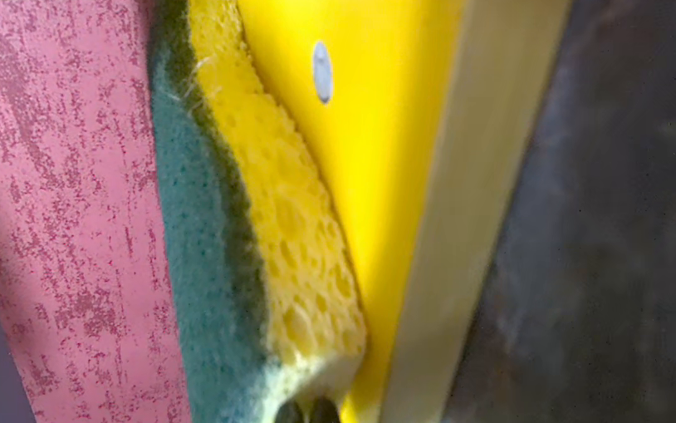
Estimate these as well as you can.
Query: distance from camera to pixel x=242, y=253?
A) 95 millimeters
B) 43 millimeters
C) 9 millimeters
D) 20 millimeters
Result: A
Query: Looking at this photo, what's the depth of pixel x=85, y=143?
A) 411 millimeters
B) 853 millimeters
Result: A
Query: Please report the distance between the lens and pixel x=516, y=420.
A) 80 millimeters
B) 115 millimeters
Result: A
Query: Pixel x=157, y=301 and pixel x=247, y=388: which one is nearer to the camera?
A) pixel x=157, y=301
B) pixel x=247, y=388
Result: B
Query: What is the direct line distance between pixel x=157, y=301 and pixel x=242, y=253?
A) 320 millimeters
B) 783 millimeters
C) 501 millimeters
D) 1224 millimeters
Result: C
